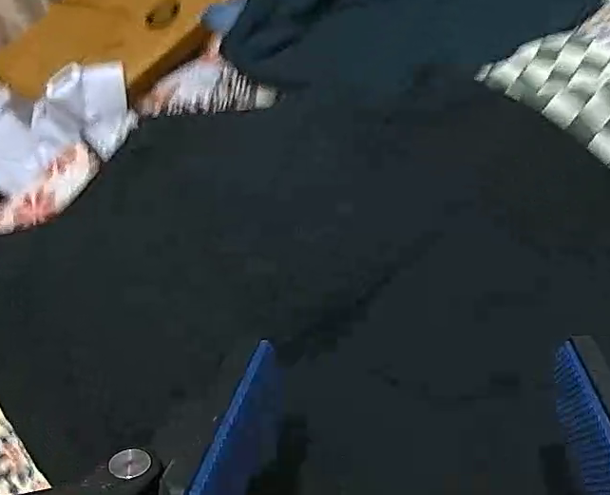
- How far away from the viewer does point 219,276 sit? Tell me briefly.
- 21.2cm.
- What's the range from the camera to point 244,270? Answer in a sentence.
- I'd estimate 21.2cm.
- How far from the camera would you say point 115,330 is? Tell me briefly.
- Maybe 20.1cm.
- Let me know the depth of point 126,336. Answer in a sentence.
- I'd estimate 19.8cm.
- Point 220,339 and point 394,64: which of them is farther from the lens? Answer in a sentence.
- The more distant is point 394,64.
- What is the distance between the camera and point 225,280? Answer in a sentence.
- It's about 21.0cm away.
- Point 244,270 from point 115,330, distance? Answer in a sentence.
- The distance is about 5.2cm.
